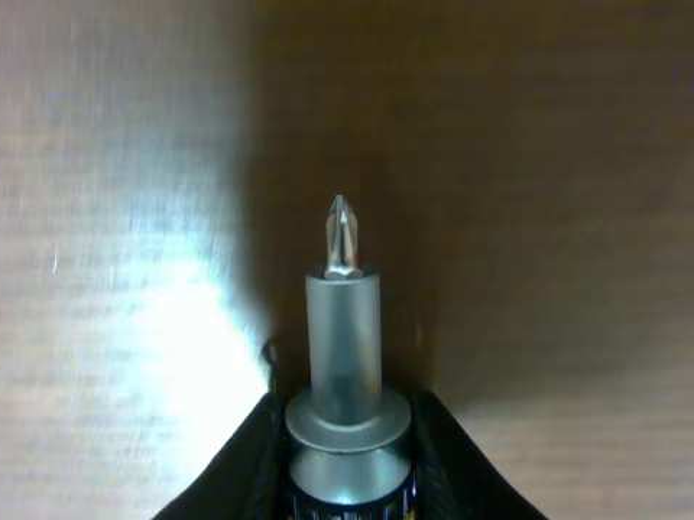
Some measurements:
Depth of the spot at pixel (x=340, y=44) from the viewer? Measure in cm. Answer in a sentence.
From the lens, the spot at pixel (x=340, y=44) is about 6.9 cm away.
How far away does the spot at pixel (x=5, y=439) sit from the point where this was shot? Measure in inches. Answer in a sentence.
In camera coordinates, the spot at pixel (x=5, y=439) has a depth of 4.1 in.
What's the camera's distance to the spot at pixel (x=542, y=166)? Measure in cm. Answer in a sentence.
Looking through the camera, the spot at pixel (x=542, y=166) is about 7.6 cm away.
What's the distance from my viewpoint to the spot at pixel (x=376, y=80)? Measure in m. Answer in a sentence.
From the viewpoint of this photo, the spot at pixel (x=376, y=80) is 0.071 m away.
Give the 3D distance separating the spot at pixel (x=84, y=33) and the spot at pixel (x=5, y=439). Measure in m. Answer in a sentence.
Going straight from the spot at pixel (x=84, y=33) to the spot at pixel (x=5, y=439) covers 0.090 m.
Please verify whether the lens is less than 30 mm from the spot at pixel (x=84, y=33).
no
